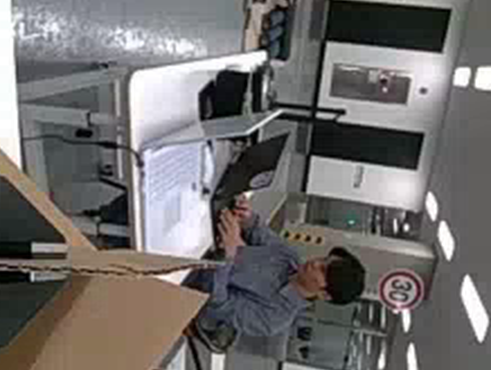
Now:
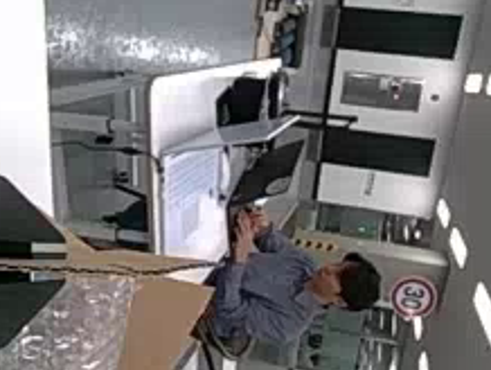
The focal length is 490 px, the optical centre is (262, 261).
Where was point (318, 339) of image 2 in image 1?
[307, 331]
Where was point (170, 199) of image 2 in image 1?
[150, 193]
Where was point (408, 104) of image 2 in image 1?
[397, 98]
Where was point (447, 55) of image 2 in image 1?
[435, 48]
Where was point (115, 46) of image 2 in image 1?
[100, 37]
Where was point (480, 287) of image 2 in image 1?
[467, 280]
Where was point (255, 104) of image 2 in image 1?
[238, 98]
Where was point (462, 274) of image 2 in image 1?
[450, 267]
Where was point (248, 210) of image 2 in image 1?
[232, 205]
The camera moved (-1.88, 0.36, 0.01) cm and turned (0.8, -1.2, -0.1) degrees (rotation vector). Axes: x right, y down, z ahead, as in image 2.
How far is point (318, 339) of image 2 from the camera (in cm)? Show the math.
In image 1: (307, 331)
Lens distortion: small
Corrected for the turn = (307, 331) rotated by (-0.8, 1.2, 0.1) degrees = (317, 338)
Shift in x = 317 - 318 = -1 px, too small to triangulate
Depth ≈ 1041.1 cm
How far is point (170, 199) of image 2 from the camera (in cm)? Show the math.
In image 1: (150, 193)
Lens distortion: small
Corrected for the turn = (150, 193) rotated by (-0.8, 1.2, 0.1) degrees = (161, 200)
Shift in x = 161 - 170 = -9 px, too small to triangulate
Depth ≈ 109.7 cm
